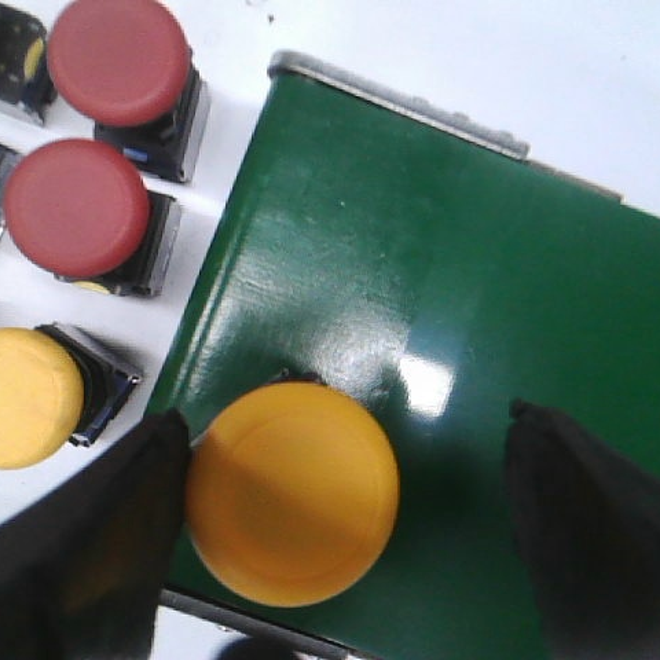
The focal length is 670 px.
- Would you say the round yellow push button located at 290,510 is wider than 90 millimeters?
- nope
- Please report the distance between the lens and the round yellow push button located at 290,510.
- 12.3 centimeters
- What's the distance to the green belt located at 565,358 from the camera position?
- 20.3 centimeters
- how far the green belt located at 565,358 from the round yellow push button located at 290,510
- 11.3 centimeters
